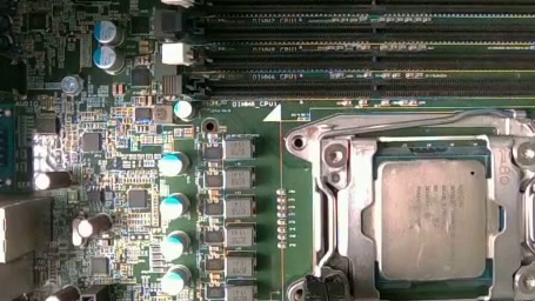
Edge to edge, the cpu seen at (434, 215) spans 1.6 in.
